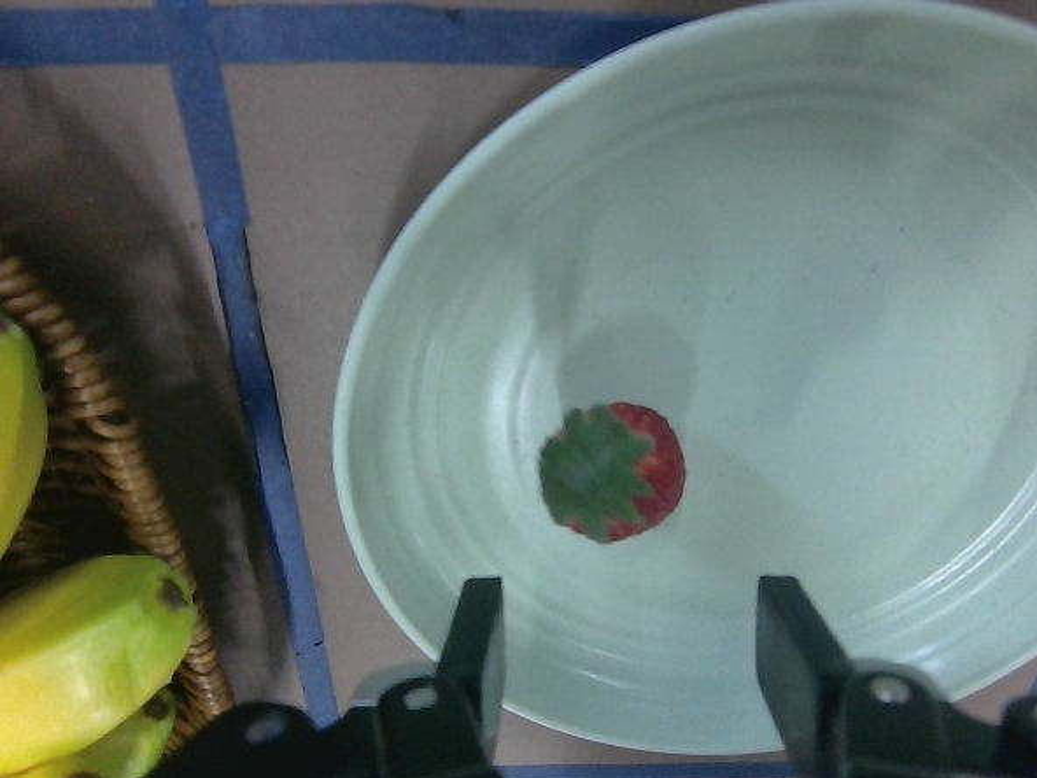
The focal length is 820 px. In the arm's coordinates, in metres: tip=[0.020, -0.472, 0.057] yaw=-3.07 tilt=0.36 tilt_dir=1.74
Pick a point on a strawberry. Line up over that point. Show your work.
Strawberry: pixel (613, 465)
Where the gripper would land: (618, 485)
Gap right in the picture ≈ -0.001 m
Gap up in the picture ≈ 0.005 m
Picture right, in the arm's axes = (cos(yaw), sin(yaw)) = (cos(-3.07), sin(-3.07)) = (-0.997, -0.072)
Picture up, in the arm's axes = (-sin(yaw), cos(yaw)) = (0.072, -0.997)
Move = gap right × picture right + gap up × picture up = -0.001 × (-0.997, -0.072) + 0.005 × (0.072, -0.997) = (0.001, -0.005) m
New position = tip + move = (0.020, -0.472) + (0.001, -0.005) = (0.021, -0.477) m
Length of the move = √(0.001² + (-0.005)²) = 0.005 m
Already lined up (within 0.02 m)? 0.005 < 0.02, so yes
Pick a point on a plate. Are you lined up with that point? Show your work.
Plate: pixel (811, 228)
Where the gripper would land: (618, 485)
Gap right in the picture ≈ 0.040 m
Gap up in the picture ≈ 0.058 m
Picture right, in the arm's axes = (cos(yaw), sin(yaw)) = (cos(-3.07), sin(-3.07)) = (-0.997, -0.072)
Picture up, in the arm's axes = (-sin(yaw), cos(yaw)) = (0.072, -0.997)
Move = gap right × picture right + gap up × picture up = 0.040 × (-0.997, -0.072) + 0.058 × (0.072, -0.997) = (-0.036, -0.061) m
New position = tip + move = (0.020, -0.472) + (-0.036, -0.061) = (-0.016, -0.533) m
Length of the move = √((-0.036)² + (-0.061)²) = 0.071 m
Lined up (within 0.02 m)? 0.071 ≥ 0.02, so no
